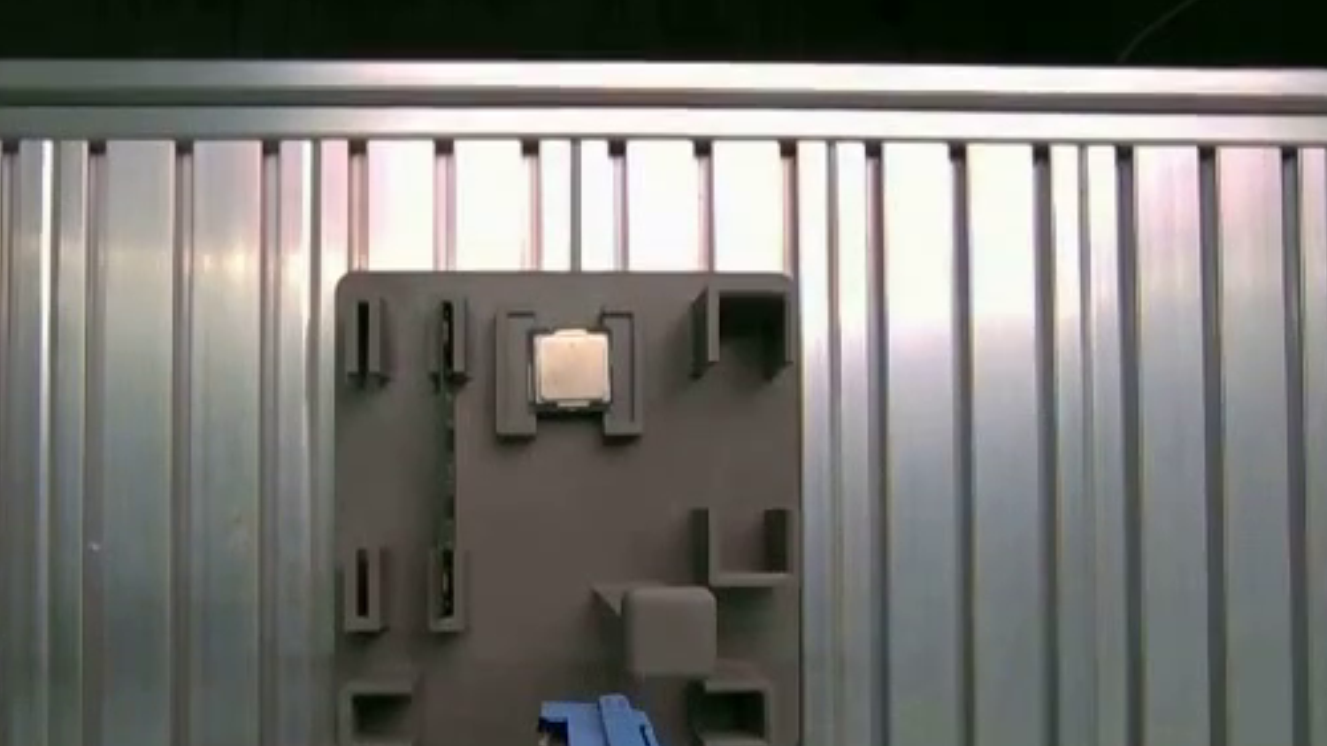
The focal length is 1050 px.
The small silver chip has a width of 32 millimeters.
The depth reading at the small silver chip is 457 millimeters.
